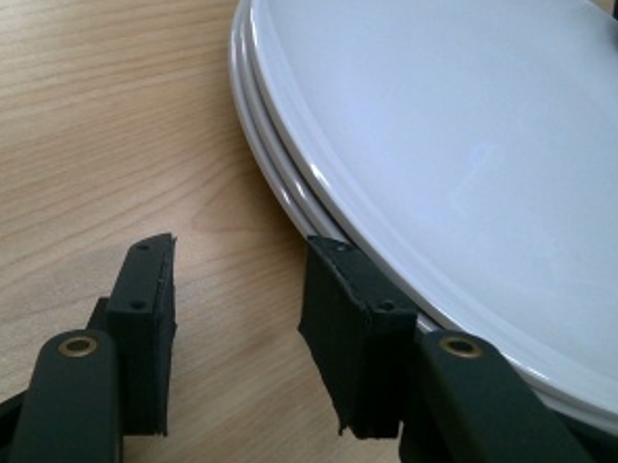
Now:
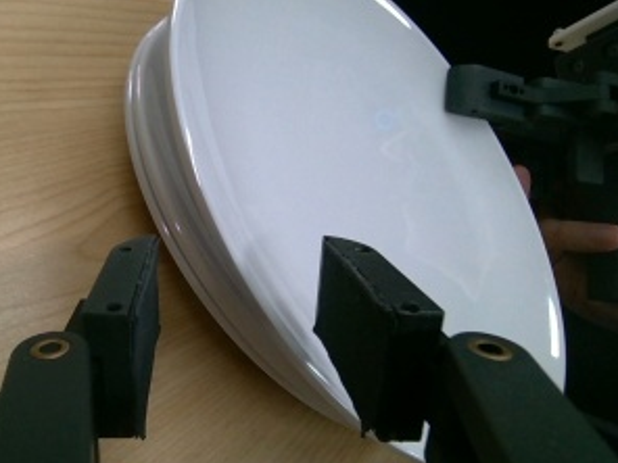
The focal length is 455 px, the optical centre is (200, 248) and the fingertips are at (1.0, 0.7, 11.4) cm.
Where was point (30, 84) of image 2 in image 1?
[135, 63]
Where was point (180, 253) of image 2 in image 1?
[301, 216]
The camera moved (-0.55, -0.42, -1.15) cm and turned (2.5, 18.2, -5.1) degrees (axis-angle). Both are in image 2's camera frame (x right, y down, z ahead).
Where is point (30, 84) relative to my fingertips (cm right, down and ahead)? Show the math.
Same point in image 1: (135, 63)
Lens distortion: small
Corrected for the turn = (135, 63) rotated by (-2.5, -18.2, 5.1) degrees = (-4, 57)
Shift in x = -4 - 30 = -34 px
Pixels from centre = -4 - 200 = -204 px
Depth = (focal length * move right - pixels from centre * move ahead) / shift = (455 * (-0.55) - (-204) * (-1.15)) / (-34) = (-250.25 - 234.6) / (-34) = -484.85 / (-34) = 14.3 cm
Right of the camera = (x - centre x) * depth / focal length = (30 - 200) * 14.3 / 455 = -5.3 cm
Down from the camera = (y - centre y) * depth / focal length = (84 - 248) * 14.3 / 455 = -5.2 cm
From the fingertips = (right, down, depth) - fingertips = (-5.3, -5.2, 14.3) - (1.0, 0.7, 11.4) = (-6.3, -5.9, 2.9) cm
Would the fingertips close on that exact spot? no
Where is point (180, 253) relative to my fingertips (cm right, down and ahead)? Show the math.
Same point in image 1: (301, 216)
Lens distortion: small
Corrected for the turn = (301, 216) rotated by (-2.5, -18.2, 5.1) degrees = (156, 239)
Shift in x = 156 - 180 = -24 px
Pixels from centre = 156 - 200 = -44 px
Depth = (focal length * move right - pixels from centre * move ahead) / shift = (455 * (-0.55) - (-44) * (-1.15)) / (-24) = (-250.25 - 50.6) / (-24) = -300.85 / (-24) = 12.5 cm
Right of the camera = (x - centre x) * depth / focal length = (180 - 200) * 12.5 / 455 = -0.5 cm
Down from the camera = (y - centre y) * depth / focal length = (253 - 248) * 12.5 / 455 = 0.1 cm
From the fingertips = (right, down, depth) - fingertips = (-0.5, 0.1, 12.5) - (1.0, 0.7, 11.4) = (-1.5, -0.6, 1.1) cm
Would the fingertips close on that exact spot? maybe
